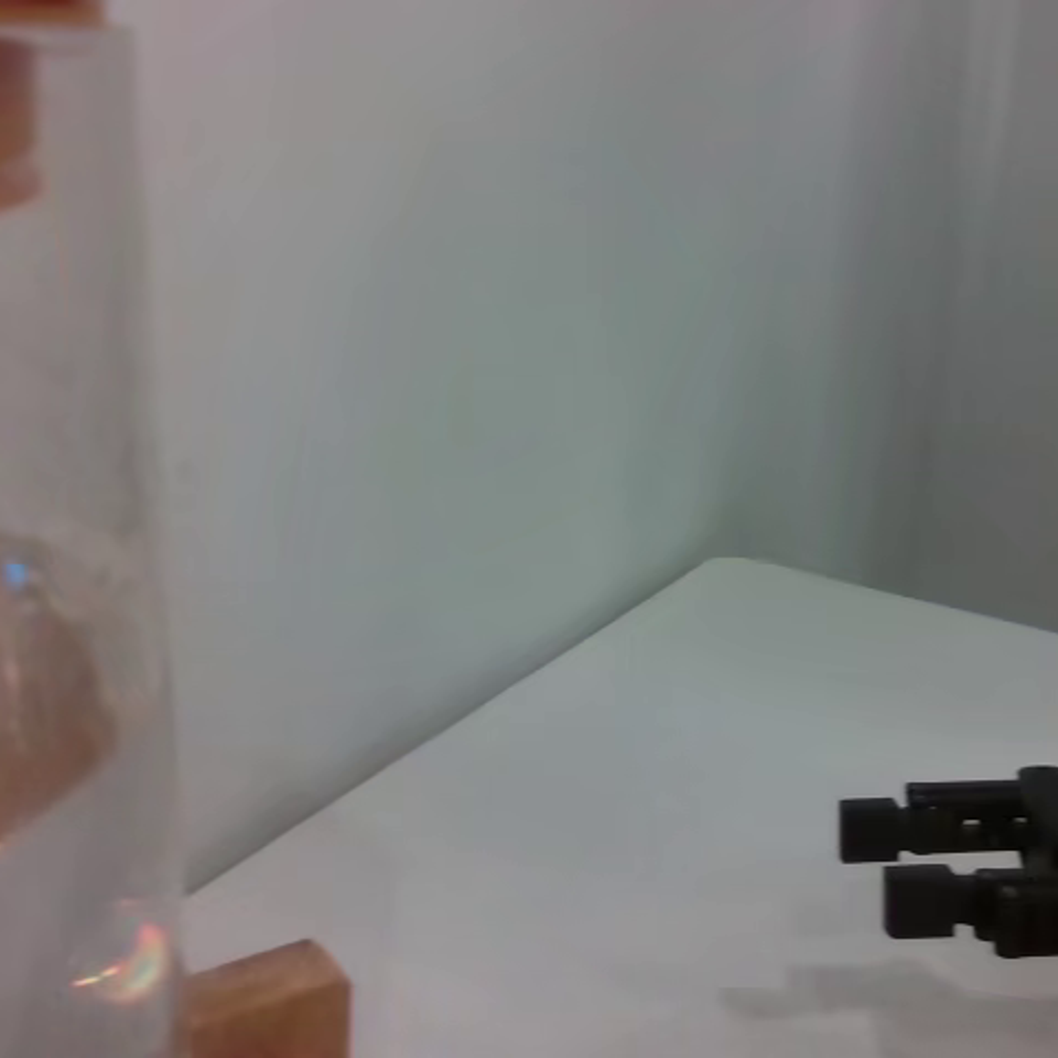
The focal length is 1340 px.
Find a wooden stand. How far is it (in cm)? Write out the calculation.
Pixel: (274, 1003)
Endpoints: (188, 999), (349, 999)
Size in pixels = 349 - 188 = 161 px
Real size: about 2.9 cm
Depth = focal length * real size / size in pixels = 1340 * 2.9 / 161 = 24.1 cm
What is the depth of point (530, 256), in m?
0.625
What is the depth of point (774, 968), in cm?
49.5
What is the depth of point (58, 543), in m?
0.432
